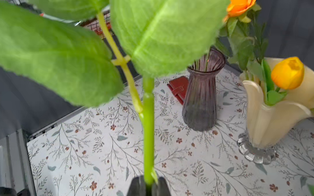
In this picture, how far from the camera is the spot at <253, 83>? Give it in centimetres. Roughly is fine. From the viewpoint of this photo, the spot at <253, 83> is 37 cm away.
How far back from the lens is the spot at <173, 105>? Give it in centimetres. Roughly is fine. Measured from the camera, the spot at <173, 105> is 66 cm away.
From the camera, how far is the small orange bud at <287, 73>? Give it in centimetres. Roughly is fine. Along the camera's viewing axis, the small orange bud at <287, 73> is 24 cm out.
Between the small orange bud at <287, 73> and the spot at <281, 30>, how far is it? Give it in centimetres. Roughly is fine. The estimated distance from the small orange bud at <287, 73> to the spot at <281, 30> is 40 cm.
What margin of depth does the spot at <281, 30> have over the spot at <262, 109>? Give it in centimetres. Roughly is fine. Along the optical axis, the spot at <281, 30> lies beyond the spot at <262, 109> by 19 cm.
How far is the spot at <262, 109> away from the spot at <200, 140>? Give it in centimetres. Roughly is fine. The vector from the spot at <262, 109> to the spot at <200, 140> has a length of 24 cm.
Estimate how far from the lens the spot at <115, 3> is. Give it in centimetres. Roughly is fine. The distance from the camera to the spot at <115, 3> is 6 cm.
Tell me the distance between the spot at <253, 83> and the spot at <173, 105>. Give it in centimetres. Roughly is fine. The direct distance between the spot at <253, 83> and the spot at <173, 105> works out to 32 cm.
